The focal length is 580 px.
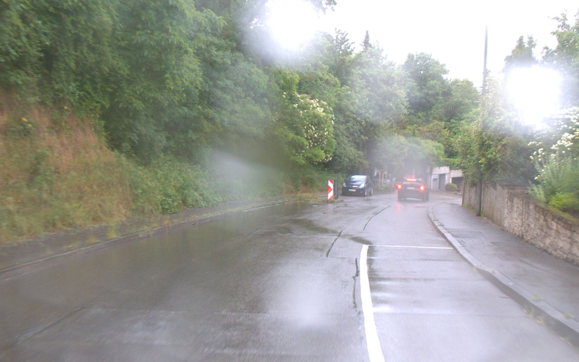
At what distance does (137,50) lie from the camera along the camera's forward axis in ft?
57.8

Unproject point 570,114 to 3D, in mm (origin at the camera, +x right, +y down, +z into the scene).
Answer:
(6903, -1559, 13983)

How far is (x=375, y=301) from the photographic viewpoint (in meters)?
7.13

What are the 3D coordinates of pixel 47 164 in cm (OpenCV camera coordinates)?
(-558, -37, 1362)

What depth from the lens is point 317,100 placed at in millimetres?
37252

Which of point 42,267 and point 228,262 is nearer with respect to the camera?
point 42,267

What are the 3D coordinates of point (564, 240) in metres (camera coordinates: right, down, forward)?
(4.98, 1.03, 10.34)

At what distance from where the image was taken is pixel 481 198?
814 inches

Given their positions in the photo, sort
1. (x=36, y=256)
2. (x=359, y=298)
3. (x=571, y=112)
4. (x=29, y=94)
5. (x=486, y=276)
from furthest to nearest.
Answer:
1. (x=571, y=112)
2. (x=29, y=94)
3. (x=36, y=256)
4. (x=486, y=276)
5. (x=359, y=298)

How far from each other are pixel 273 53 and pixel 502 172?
22.2 m

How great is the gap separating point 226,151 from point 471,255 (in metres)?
20.2

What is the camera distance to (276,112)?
110ft

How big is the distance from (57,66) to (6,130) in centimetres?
256

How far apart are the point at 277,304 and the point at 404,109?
69.9 m

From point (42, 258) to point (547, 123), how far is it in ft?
43.5

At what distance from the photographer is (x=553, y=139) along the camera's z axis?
15.4 meters

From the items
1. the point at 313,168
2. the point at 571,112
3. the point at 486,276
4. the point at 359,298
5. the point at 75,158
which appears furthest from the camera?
the point at 313,168

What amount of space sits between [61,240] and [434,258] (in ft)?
23.8

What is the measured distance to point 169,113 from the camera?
22384 millimetres

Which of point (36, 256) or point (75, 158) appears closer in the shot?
point (36, 256)

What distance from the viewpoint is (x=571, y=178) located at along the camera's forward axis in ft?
35.3

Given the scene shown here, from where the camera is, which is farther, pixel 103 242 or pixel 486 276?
pixel 103 242

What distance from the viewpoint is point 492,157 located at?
1628cm
